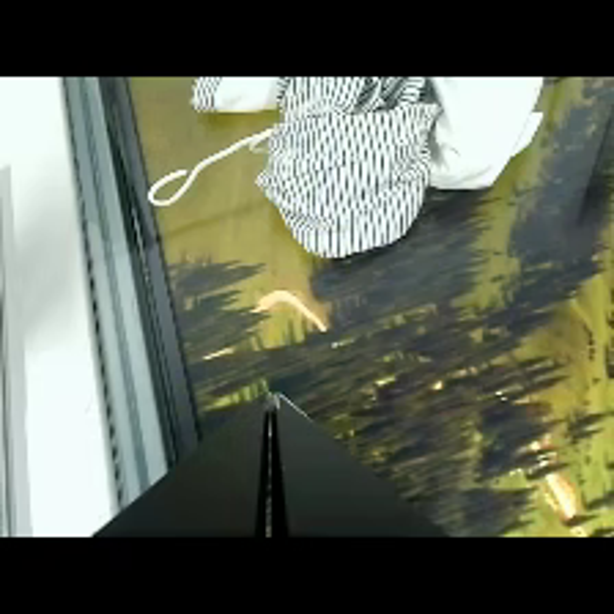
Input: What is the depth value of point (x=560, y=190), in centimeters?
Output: around 50.6 cm
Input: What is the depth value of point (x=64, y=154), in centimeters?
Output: around 66.4 cm
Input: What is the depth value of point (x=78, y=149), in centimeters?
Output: around 66.2 cm
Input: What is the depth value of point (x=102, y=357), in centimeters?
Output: around 52.4 cm
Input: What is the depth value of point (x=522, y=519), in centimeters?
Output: around 39.1 cm
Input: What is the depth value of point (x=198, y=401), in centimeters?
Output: around 48.0 cm
